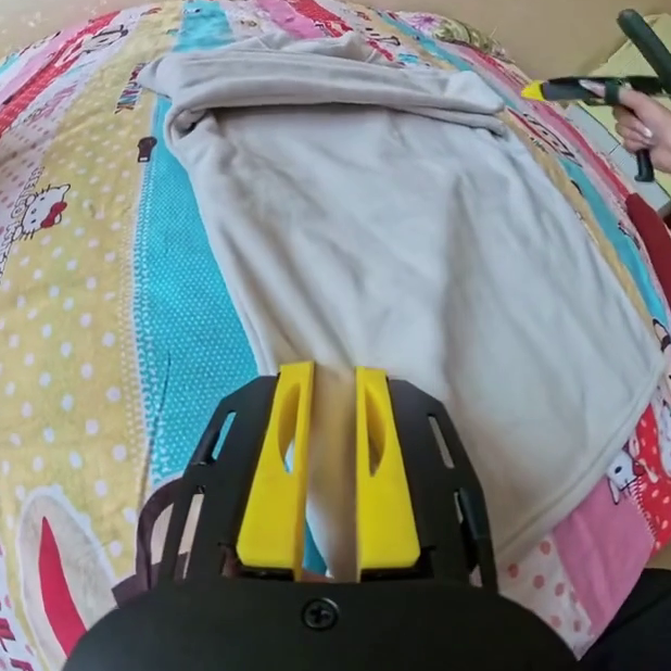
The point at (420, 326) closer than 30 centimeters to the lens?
yes

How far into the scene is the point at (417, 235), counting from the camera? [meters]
approx. 0.227 meters

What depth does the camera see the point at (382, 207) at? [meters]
approx. 0.238 meters

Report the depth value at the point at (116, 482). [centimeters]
approx. 11.9 centimeters

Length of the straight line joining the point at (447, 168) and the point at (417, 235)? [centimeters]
approx. 13.6 centimeters

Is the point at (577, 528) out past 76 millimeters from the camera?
yes

